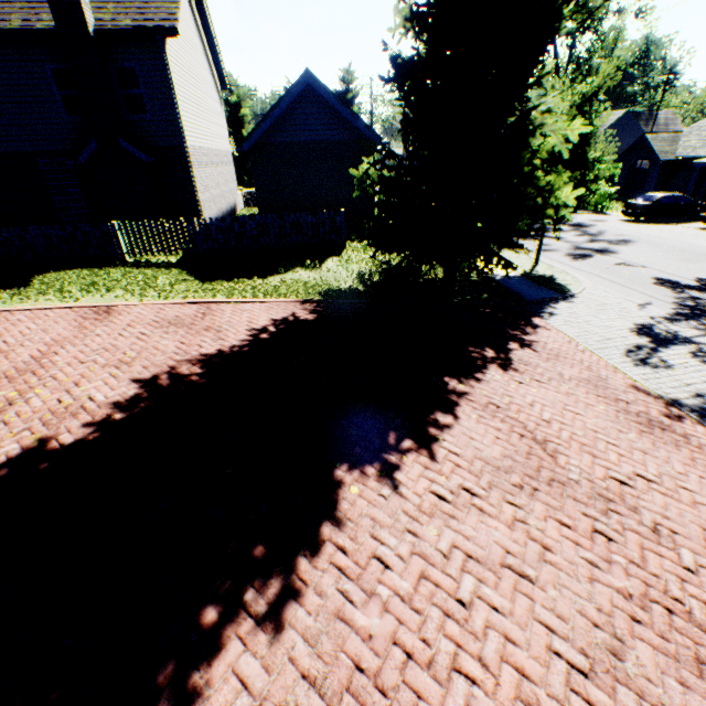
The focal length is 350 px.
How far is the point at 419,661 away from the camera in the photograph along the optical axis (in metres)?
2.90

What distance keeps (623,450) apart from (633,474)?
0.54 metres

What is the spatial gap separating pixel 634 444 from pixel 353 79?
39582mm

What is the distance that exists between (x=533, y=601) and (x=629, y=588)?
1089mm

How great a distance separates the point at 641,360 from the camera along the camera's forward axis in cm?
812

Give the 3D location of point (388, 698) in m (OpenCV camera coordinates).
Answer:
(0.27, 2.62, 2.68)

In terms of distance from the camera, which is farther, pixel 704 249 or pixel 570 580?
pixel 704 249

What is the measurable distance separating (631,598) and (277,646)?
343cm

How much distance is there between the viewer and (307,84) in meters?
13.1

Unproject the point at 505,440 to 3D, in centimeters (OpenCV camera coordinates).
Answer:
(236, 135, 545)

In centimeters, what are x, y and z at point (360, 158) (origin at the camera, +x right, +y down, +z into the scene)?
(30, -824, 1494)

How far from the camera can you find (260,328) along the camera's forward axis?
8398mm

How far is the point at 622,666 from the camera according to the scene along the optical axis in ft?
9.79

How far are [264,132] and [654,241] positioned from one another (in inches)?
784

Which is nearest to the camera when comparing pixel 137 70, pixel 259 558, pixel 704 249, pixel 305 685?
pixel 305 685

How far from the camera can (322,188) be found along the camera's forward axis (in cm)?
1529

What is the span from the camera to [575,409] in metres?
6.34

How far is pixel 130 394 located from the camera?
230 inches

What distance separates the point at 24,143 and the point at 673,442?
2122 centimetres

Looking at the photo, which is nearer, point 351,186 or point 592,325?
point 592,325

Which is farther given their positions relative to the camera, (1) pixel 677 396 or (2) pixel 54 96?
(2) pixel 54 96

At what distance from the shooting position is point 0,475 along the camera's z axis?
14.0ft

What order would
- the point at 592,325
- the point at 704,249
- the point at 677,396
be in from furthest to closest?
the point at 704,249, the point at 592,325, the point at 677,396
